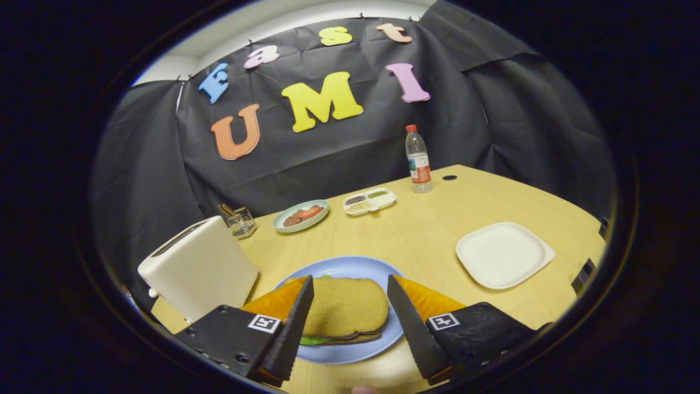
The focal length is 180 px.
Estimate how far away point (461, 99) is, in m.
0.685
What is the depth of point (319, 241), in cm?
40.7
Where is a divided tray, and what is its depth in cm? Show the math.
Position in the image: (369, 201)
Endpoints: (343, 208), (394, 194)
Apparent size = sqrt((394 - 343)^2 + (208 - 194)^2) = 53 px
Physical size: about 16.6 cm
Depth = focal length * physical size / apparent size = 180 * 16.6 / 53 = 56.4 cm
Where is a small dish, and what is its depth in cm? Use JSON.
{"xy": [301, 216], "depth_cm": 56.7}
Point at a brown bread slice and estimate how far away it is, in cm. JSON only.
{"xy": [343, 306], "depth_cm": 15.5}
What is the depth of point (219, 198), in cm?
80.1
